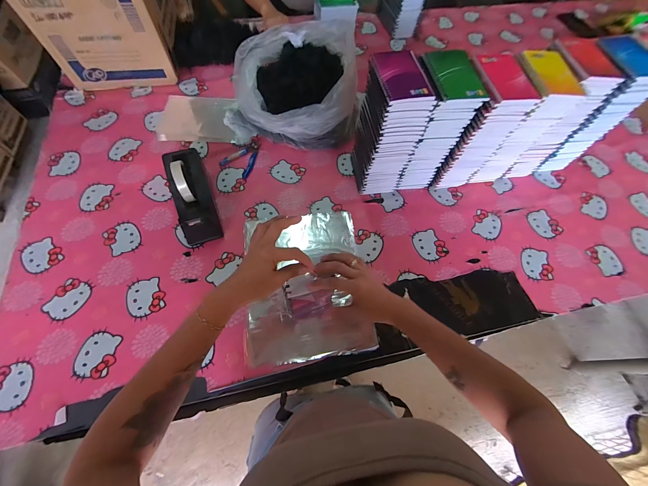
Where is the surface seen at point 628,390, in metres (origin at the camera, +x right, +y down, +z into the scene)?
(1.461, 0.707, 1.305)

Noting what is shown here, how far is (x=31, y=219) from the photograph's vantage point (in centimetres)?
63.1

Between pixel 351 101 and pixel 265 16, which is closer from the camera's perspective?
pixel 351 101

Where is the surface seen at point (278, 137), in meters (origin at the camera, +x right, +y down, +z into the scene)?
(-0.126, -0.291, 0.752)

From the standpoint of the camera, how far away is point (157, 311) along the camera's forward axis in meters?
0.558

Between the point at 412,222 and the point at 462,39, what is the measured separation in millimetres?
900

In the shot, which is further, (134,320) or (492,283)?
(492,283)

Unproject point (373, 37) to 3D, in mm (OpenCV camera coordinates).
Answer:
(191, -795, 1051)

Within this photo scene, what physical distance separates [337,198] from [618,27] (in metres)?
1.475

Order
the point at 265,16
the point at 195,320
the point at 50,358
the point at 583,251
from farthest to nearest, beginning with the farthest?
the point at 265,16, the point at 583,251, the point at 50,358, the point at 195,320

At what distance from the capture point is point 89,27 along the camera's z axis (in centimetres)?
69.8

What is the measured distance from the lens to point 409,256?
64.8 cm

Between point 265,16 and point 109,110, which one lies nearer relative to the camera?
point 109,110

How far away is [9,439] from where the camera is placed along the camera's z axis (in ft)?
1.512

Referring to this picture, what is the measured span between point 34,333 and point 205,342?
1.476 ft

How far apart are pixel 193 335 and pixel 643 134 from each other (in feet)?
4.679

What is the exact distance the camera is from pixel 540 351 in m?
1.484

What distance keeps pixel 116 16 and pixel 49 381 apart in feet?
2.768

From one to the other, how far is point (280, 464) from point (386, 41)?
1.278m

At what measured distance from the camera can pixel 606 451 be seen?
1.322m

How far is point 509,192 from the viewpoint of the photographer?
0.751 m

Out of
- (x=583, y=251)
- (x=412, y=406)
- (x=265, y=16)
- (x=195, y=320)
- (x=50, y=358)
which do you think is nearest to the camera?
(x=195, y=320)

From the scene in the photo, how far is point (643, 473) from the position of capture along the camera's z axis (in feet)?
3.555
